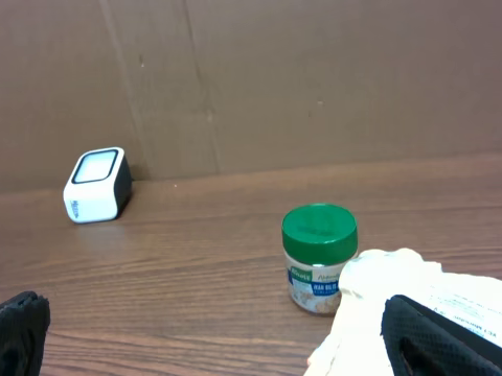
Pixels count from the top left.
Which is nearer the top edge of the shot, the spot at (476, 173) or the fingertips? The spot at (476, 173) is closer to the top edge than the fingertips.
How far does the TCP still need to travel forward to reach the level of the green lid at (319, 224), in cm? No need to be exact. 19cm.
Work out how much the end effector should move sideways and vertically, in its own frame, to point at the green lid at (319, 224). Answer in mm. You'd move 86mm to the right and 86mm down.
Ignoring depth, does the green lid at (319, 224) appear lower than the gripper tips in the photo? No.
